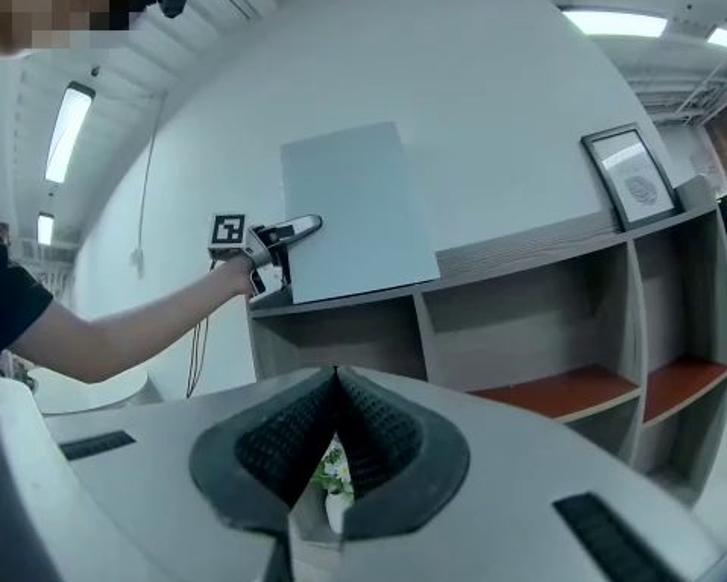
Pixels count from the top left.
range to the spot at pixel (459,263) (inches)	16.0
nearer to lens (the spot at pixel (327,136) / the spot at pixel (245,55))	spot at pixel (327,136)
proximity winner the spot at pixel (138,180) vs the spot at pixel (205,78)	spot at pixel (205,78)
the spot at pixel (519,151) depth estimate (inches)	14.3
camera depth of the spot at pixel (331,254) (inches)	14.5
